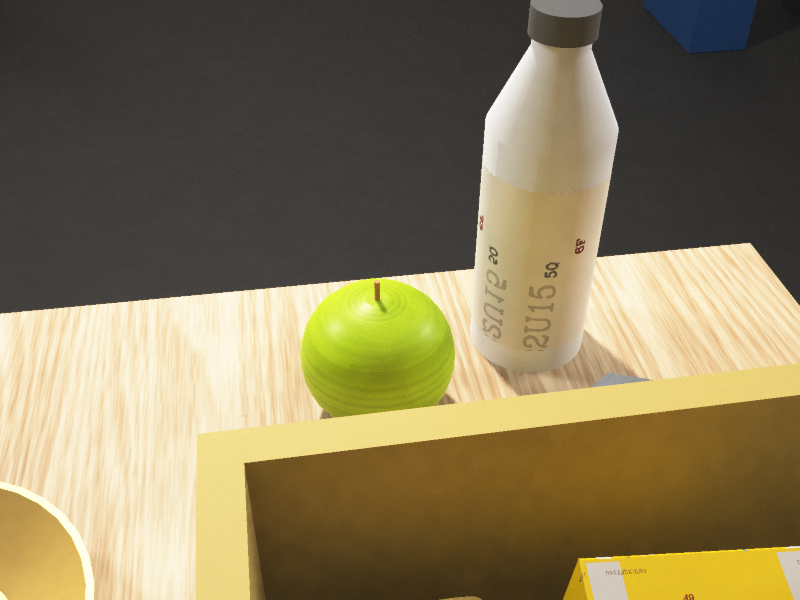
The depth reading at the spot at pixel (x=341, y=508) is 29 cm.
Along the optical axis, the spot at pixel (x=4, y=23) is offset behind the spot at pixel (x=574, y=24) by 200 cm.
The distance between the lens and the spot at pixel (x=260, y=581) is 29 cm.
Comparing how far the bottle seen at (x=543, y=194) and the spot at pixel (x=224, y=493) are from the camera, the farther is the bottle seen at (x=543, y=194).
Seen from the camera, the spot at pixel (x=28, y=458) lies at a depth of 42 cm.
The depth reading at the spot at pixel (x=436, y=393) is 41 cm.
